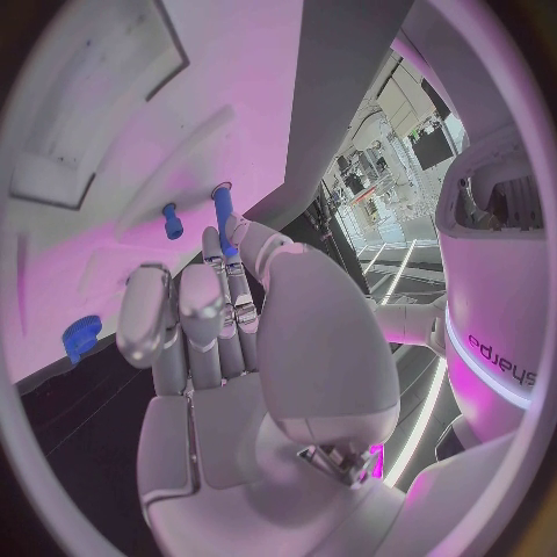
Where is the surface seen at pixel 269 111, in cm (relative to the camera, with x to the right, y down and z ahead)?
(-0.2, -10.3, 9.5)

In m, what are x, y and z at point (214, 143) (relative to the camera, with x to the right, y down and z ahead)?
(-0.040, -0.073, 0.087)

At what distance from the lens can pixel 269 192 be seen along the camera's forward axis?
0.764ft

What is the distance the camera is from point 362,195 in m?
2.628

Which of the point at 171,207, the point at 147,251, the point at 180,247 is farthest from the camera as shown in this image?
the point at 180,247

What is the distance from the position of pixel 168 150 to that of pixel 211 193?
67 mm

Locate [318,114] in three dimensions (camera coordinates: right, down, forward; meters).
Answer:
(0.050, -0.144, 0.131)

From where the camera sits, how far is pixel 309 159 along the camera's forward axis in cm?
22.4

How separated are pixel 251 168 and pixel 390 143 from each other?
2.940 m

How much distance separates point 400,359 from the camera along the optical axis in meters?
2.630

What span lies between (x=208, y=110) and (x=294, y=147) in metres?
0.133

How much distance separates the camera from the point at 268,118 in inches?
3.96

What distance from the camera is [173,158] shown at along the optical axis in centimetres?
7.2

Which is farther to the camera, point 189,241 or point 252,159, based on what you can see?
point 189,241

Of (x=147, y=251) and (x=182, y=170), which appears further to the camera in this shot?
(x=147, y=251)

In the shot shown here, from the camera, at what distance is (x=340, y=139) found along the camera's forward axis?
22.2cm

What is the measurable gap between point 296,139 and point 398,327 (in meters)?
0.425

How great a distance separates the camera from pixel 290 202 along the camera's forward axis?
37.7cm

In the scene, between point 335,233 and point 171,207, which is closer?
point 171,207

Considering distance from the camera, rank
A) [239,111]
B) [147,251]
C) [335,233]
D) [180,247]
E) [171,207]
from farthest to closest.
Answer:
1. [335,233]
2. [180,247]
3. [147,251]
4. [171,207]
5. [239,111]

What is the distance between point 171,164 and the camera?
0.074 metres

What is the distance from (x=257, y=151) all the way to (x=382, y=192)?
11.338 ft

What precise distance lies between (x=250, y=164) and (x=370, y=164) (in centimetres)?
356.4
